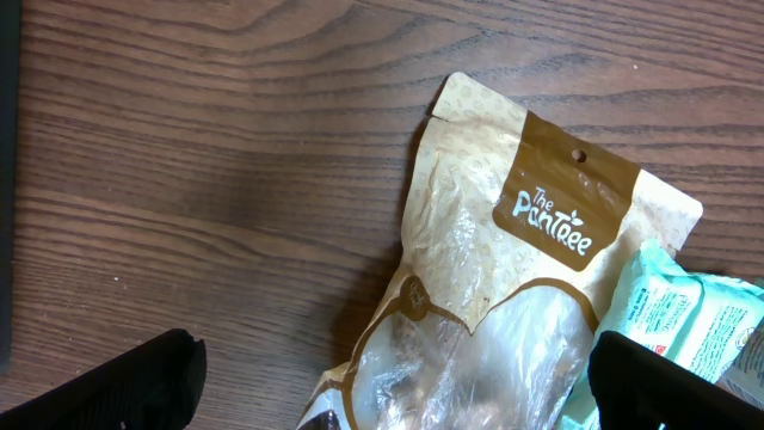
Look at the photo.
If a conveyor moved the teal wipes pack located at (688, 314) sideways until it reached the gripper, would it carry the teal wipes pack located at (688, 314) right or left in the camera image?
Left.

Suppose the teal wipes pack located at (688, 314) gets bumped rightward in the photo. Does that move it toward the centre?
No.

To slide the tan Pantree snack bag located at (534, 210) away from the centre of the photo, which side of it should I push, left or right?
Left.

